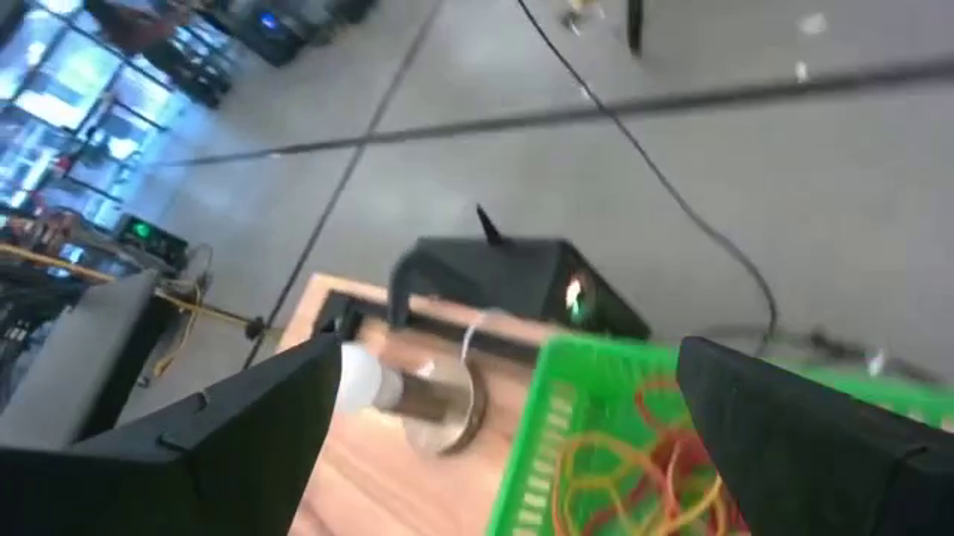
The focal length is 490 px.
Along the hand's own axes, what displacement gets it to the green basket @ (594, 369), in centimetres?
4.3 cm right, 6.2 cm down and 9.3 cm forward.
